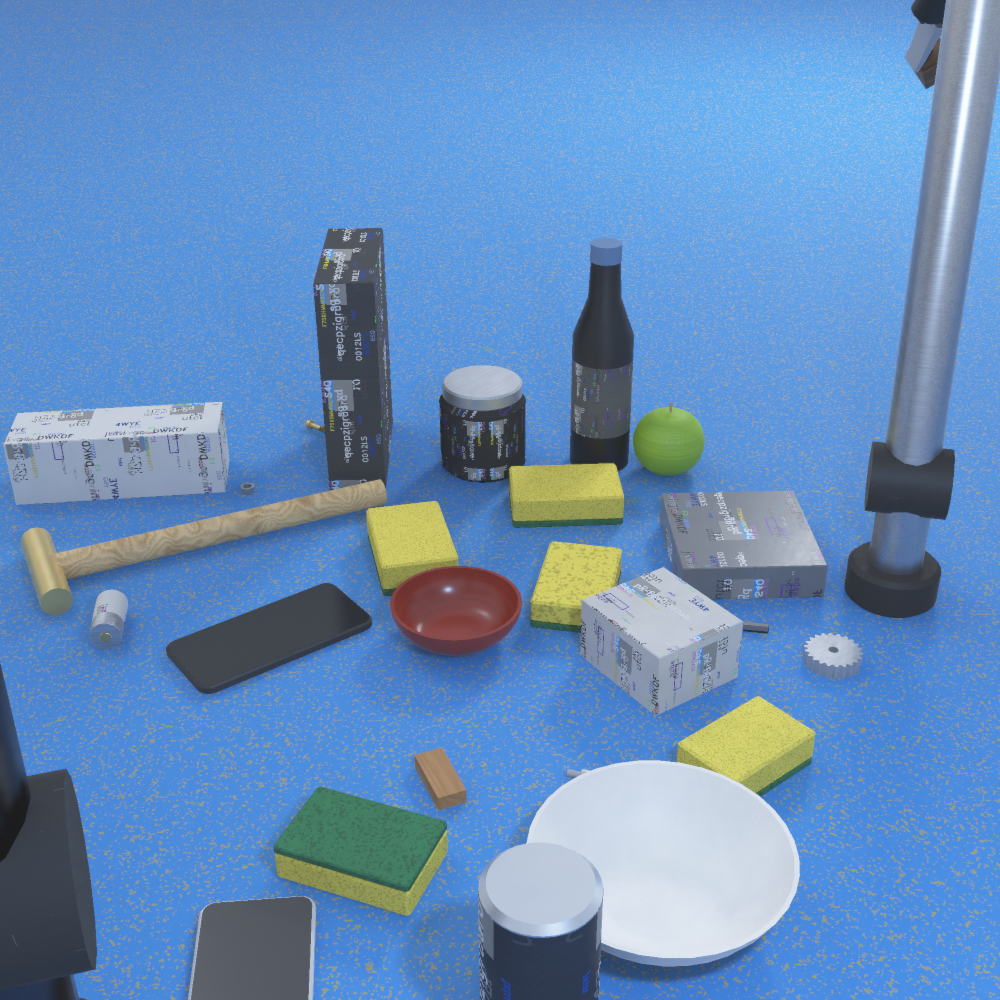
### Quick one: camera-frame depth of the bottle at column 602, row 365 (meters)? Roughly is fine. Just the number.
1.3

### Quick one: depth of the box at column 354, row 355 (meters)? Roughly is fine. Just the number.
1.2

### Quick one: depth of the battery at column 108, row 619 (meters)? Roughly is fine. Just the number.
1.1

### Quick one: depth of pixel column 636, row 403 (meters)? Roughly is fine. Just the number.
1.5

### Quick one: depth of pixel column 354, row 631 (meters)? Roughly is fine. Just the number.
1.1

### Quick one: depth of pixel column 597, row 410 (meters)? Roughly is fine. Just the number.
1.3

